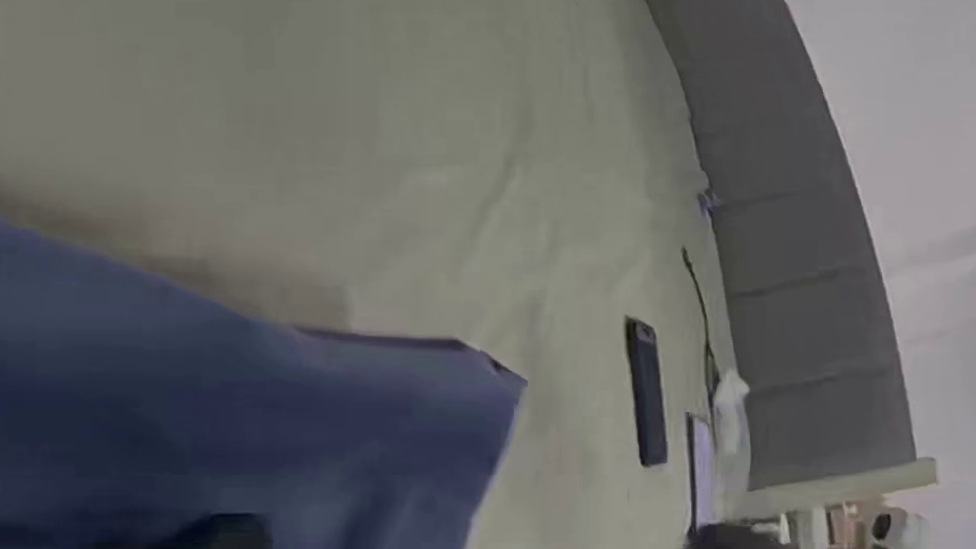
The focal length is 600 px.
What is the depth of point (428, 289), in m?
0.31
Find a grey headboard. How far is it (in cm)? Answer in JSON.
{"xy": [807, 303], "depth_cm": 89.3}
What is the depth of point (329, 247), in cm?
25.6
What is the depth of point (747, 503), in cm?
86.9
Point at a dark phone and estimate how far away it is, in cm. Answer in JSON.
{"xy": [645, 371], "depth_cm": 59.0}
